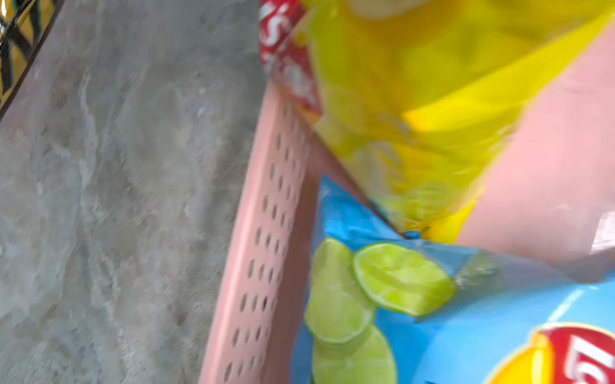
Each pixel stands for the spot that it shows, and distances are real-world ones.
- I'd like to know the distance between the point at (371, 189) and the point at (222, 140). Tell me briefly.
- About 0.140 meters apart.
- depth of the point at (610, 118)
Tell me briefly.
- Depth: 0.220 meters.
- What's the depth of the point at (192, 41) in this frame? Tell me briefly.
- Roughly 0.290 meters from the viewpoint.
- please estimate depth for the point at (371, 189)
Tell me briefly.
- Somewhere near 0.160 meters.
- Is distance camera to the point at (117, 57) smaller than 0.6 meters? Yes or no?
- yes
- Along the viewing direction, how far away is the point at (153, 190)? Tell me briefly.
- Its depth is about 0.261 meters.
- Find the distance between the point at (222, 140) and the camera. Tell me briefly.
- Depth: 0.263 meters.
